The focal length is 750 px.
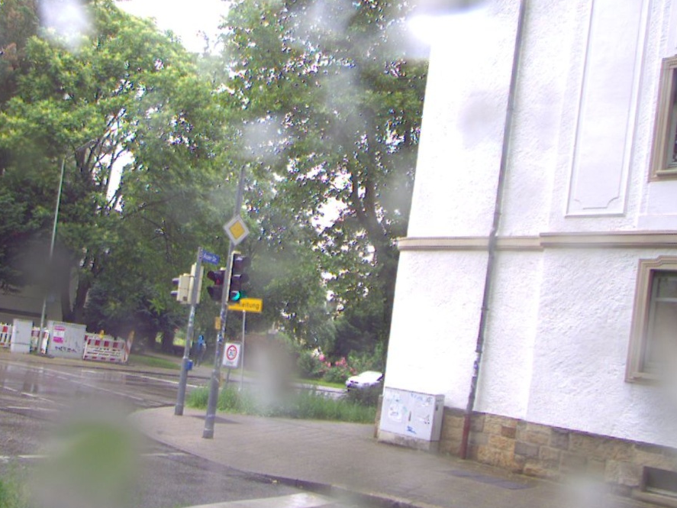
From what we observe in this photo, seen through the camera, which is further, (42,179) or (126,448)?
(42,179)

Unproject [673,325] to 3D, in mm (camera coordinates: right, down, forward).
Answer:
(5085, 1109, 12550)

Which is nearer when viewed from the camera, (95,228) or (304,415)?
(304,415)

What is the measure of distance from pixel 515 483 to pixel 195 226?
25249 mm

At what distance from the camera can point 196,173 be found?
36222mm

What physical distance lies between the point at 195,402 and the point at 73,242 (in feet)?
55.9

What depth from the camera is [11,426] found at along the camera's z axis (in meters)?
10.3

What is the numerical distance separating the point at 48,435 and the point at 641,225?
943cm

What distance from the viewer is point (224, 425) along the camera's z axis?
48.1 ft

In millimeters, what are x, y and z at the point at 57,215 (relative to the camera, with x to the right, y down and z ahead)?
(-12183, -1684, 31606)

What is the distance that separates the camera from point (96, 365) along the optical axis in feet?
103

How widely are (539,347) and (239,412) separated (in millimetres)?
7499

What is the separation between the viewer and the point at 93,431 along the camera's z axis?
37.2ft

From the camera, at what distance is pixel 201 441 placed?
12.1 meters

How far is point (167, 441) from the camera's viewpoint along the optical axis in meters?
11.9

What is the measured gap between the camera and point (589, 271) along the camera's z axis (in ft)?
42.2

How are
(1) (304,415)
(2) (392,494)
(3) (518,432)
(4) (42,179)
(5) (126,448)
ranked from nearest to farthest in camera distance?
1. (2) (392,494)
2. (5) (126,448)
3. (3) (518,432)
4. (1) (304,415)
5. (4) (42,179)

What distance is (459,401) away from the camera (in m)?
14.1

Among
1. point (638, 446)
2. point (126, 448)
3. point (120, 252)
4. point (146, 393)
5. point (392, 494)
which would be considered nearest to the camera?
point (392, 494)

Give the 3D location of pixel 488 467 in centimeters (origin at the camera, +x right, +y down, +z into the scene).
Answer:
(252, 353, 1321)

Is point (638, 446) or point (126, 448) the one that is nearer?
point (126, 448)

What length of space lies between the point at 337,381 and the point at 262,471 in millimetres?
41936

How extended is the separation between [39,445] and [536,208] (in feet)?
30.2
